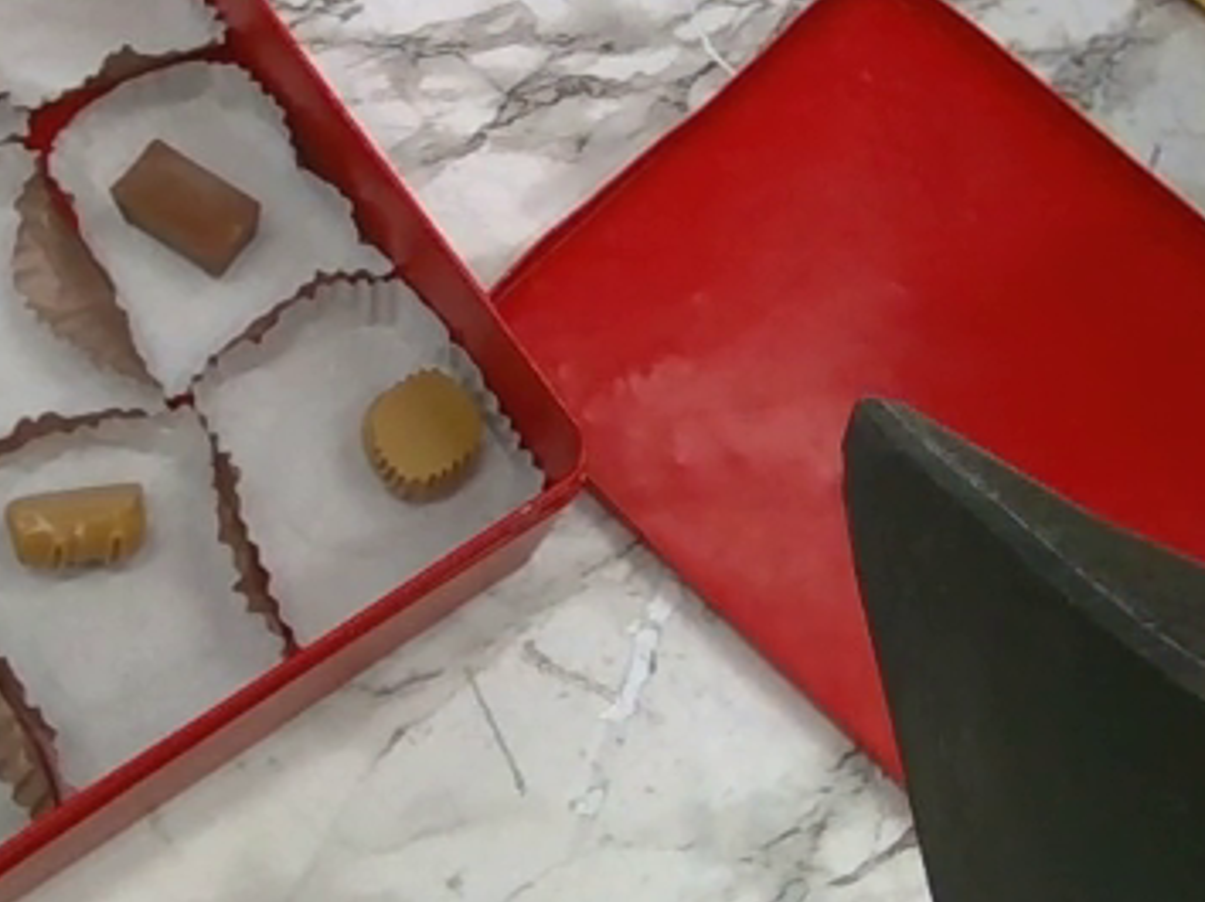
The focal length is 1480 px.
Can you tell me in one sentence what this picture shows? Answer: An open red box holds small brown and tan candy-like pieces in white paper liners on a marbled surface, with a flat red piece beside it and a dark gripper finger at the right.
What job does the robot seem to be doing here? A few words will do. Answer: Packing or unpacking candies
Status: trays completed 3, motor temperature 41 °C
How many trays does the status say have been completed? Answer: The status says 3 trays have been completed.
What width must the gripper clear to close on the tan cup at pixel <420, 427>, in inches? Answer: The estimated width of the tan cup at pixel <420, 427> is 1.2 inches.
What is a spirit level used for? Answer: A spirit level is used to check whether a surface is perfectly horizontal or vertical.
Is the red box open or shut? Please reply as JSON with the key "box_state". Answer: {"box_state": "open"}
